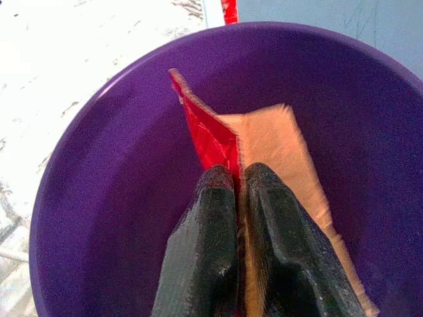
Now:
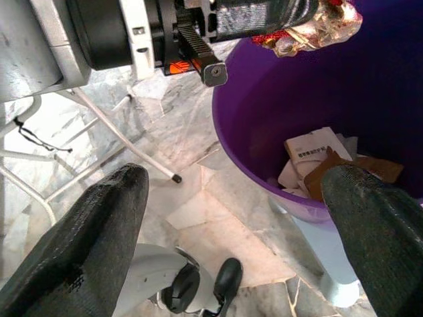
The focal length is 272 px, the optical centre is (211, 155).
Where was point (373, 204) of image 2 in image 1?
on the gripper
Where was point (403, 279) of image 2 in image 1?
on the gripper
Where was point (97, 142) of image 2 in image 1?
out of view
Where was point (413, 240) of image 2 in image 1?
on the gripper
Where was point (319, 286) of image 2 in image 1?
out of view
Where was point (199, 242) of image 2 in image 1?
out of view
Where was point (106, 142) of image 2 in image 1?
out of view
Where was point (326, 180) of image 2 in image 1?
on the gripper
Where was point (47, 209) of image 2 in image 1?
out of view
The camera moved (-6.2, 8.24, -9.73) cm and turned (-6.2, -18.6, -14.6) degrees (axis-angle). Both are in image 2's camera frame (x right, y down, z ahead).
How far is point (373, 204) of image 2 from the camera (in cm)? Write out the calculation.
Match in image 1: it moves with the camera, so can't triangulate
Depth ≈ 7.2 cm
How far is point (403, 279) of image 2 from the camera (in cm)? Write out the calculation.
Match in image 1: it moves with the camera, so can't triangulate
Depth ≈ 6.2 cm
